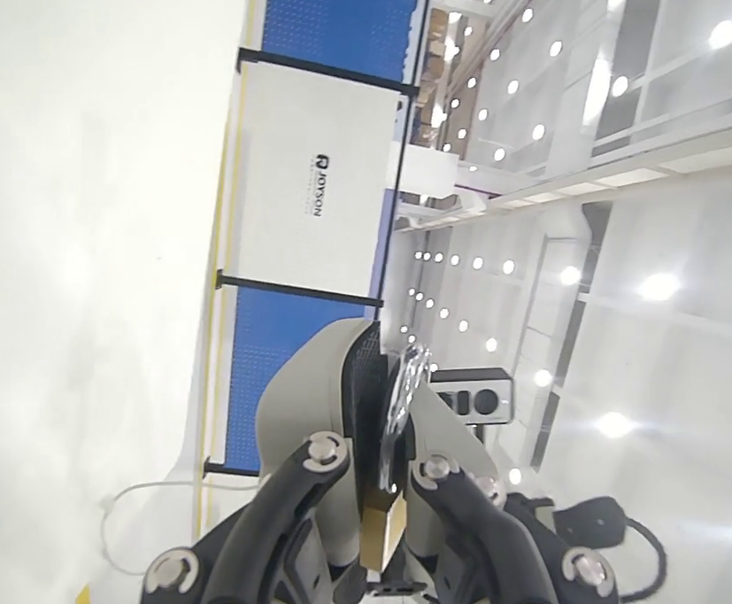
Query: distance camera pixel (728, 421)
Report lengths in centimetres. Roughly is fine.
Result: 562 centimetres
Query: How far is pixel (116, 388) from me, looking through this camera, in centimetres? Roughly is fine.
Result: 35 centimetres
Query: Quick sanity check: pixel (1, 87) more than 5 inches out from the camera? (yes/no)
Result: yes
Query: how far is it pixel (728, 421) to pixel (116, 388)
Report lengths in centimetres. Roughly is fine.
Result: 784 centimetres
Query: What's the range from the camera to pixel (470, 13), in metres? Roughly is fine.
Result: 11.62 metres
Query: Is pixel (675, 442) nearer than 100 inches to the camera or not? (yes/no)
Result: no
